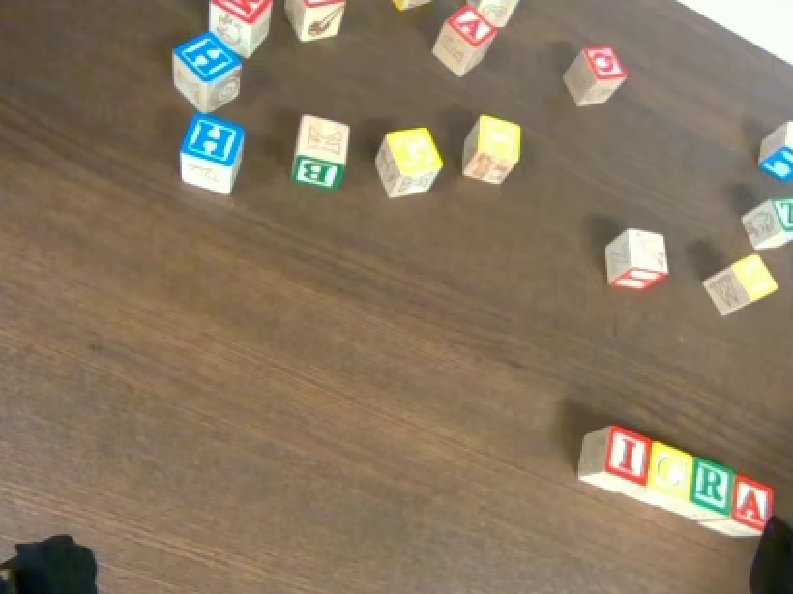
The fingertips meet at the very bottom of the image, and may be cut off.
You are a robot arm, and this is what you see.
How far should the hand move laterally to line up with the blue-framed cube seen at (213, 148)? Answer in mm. left 111 millimetres
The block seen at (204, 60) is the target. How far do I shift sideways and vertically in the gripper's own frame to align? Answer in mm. left 122 millimetres, then up 60 millimetres
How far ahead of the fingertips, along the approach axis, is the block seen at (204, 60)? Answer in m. 0.345 metres
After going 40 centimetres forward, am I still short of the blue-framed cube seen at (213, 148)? nope
